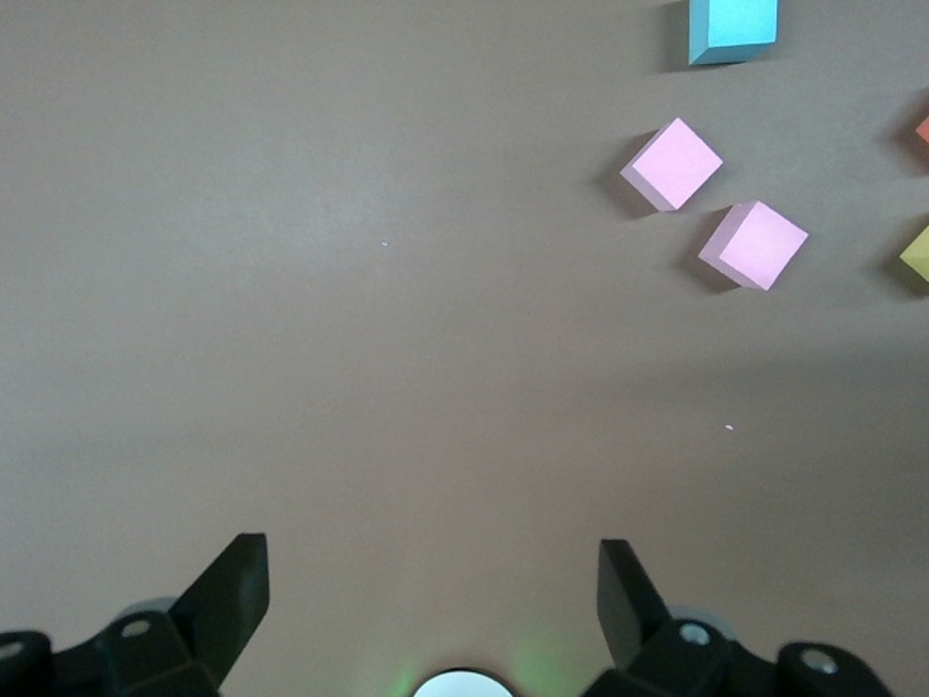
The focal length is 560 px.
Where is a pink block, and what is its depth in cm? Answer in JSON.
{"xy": [675, 163], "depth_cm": 52.4}
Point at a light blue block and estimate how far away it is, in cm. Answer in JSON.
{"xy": [730, 29], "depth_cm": 50.1}
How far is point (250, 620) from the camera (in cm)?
13.9
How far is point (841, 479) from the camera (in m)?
0.64
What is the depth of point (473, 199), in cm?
60.4
